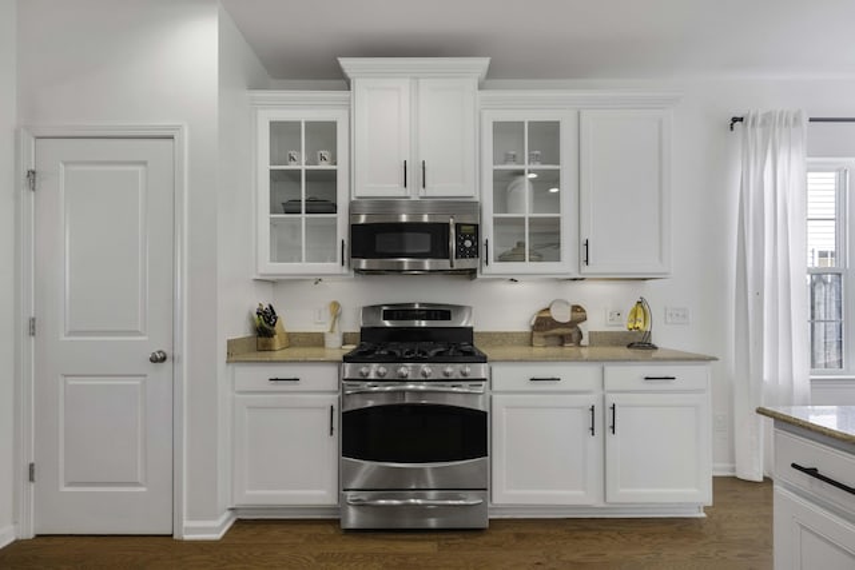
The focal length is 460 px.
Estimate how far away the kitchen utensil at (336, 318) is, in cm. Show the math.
Edge pixels: (335, 300), (335, 332)
Actual span ≈ 21.9 cm
Span in the image = 332 - 300 = 32 px
Distance from the camera = focal length * actual span / span in the image = 460 * 21.9 / 32 = 314.8 cm
